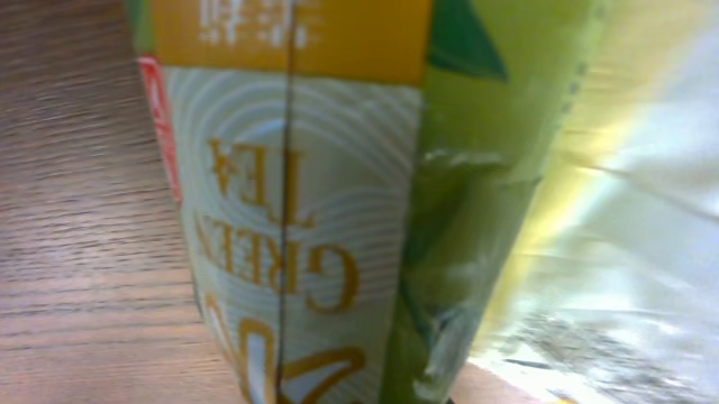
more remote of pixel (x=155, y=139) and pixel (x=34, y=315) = pixel (x=34, y=315)
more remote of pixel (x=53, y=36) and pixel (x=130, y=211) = pixel (x=130, y=211)
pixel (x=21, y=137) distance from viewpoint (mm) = 97
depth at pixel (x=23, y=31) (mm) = 83
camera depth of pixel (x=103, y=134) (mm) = 96
